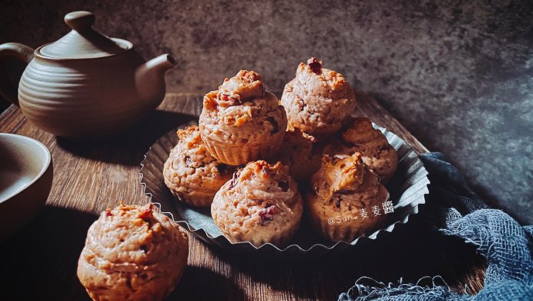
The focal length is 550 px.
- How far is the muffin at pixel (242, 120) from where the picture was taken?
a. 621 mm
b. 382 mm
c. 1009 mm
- b.
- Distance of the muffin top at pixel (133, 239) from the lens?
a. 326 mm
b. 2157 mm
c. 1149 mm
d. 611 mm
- a.
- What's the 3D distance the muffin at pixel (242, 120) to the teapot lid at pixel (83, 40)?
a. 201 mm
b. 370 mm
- a.
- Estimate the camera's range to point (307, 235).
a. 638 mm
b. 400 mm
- b.
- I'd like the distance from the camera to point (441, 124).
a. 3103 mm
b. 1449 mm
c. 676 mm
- c.
